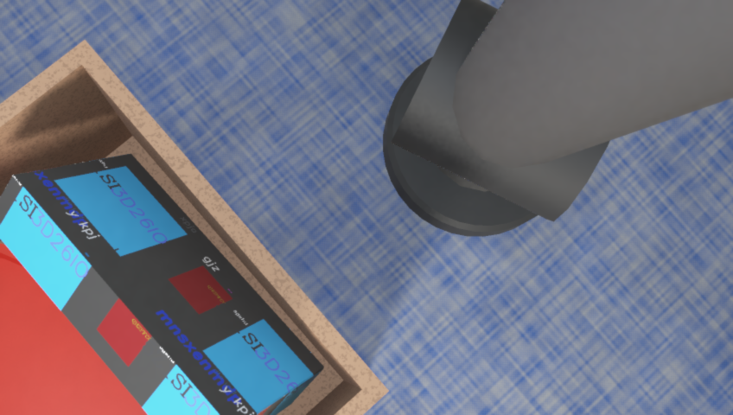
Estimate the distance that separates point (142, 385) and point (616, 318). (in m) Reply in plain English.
From point (142, 385) to point (616, 318) it is 0.374m.
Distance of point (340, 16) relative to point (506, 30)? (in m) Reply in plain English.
The distance from point (506, 30) to point (340, 16) is 0.360m.
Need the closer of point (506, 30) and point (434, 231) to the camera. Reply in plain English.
The nearer to the camera, of point (506, 30) and point (434, 231), is point (506, 30).
